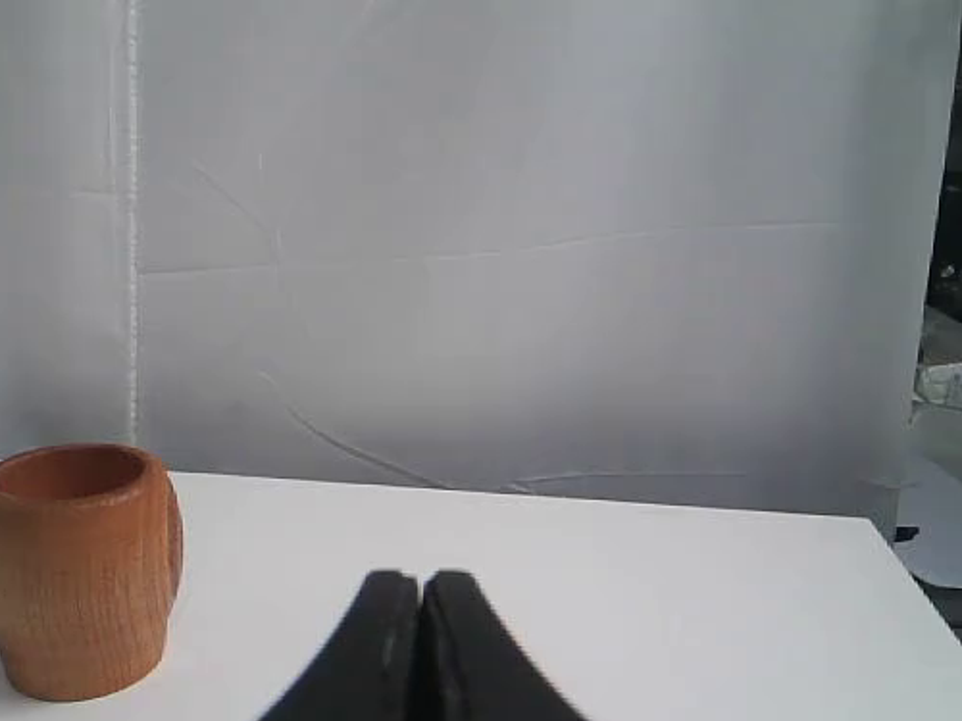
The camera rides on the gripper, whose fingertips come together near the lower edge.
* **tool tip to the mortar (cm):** 36.6
